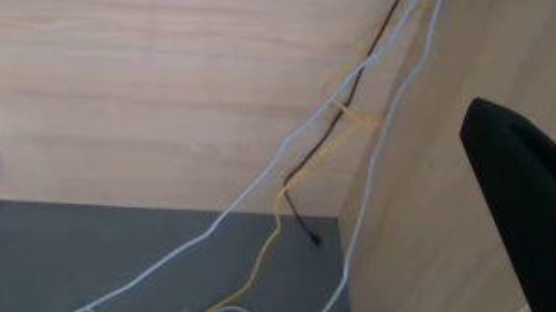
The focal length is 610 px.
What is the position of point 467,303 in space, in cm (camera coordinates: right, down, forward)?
(24.4, 19.3, 86.6)

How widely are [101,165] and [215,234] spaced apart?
0.29 m

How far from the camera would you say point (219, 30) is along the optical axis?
102.4 centimetres

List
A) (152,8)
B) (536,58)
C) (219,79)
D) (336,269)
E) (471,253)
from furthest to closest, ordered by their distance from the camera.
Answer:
(336,269) → (219,79) → (152,8) → (471,253) → (536,58)

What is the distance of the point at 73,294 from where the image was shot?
1227 millimetres

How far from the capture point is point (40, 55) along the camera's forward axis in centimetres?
103.0

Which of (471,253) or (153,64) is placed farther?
(153,64)

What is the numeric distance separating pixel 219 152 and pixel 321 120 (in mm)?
214

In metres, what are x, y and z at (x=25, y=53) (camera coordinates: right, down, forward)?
(-0.435, -0.177, 1.024)

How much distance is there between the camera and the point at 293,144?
1.25 meters

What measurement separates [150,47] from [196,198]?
0.43m

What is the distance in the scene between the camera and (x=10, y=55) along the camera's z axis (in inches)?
40.33

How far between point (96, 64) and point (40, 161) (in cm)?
30.5

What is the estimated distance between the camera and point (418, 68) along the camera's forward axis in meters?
1.04

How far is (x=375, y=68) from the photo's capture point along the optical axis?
43.34 inches

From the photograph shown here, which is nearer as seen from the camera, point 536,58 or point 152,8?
point 536,58

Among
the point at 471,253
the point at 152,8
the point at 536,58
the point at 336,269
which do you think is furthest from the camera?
the point at 336,269

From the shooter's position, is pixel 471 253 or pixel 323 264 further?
pixel 323 264

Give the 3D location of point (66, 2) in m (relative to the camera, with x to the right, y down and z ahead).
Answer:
(-0.337, -0.244, 0.955)

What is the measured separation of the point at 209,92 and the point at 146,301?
17.71 inches

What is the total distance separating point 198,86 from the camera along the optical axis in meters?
1.12

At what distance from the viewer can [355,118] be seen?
1.19 meters

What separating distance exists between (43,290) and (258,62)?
634 millimetres
